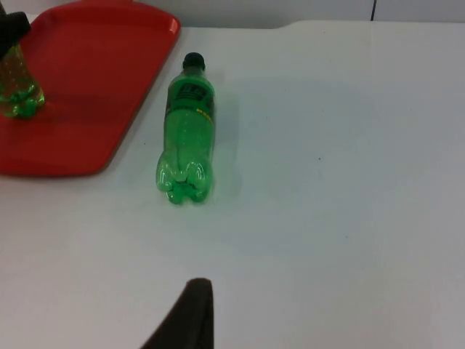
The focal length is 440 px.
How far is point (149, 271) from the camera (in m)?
0.444
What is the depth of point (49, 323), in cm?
41.6
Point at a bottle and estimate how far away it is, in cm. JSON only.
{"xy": [184, 174], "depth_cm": 46.0}
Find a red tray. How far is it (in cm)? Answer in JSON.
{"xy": [96, 54], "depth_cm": 69.9}
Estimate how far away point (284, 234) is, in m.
0.461
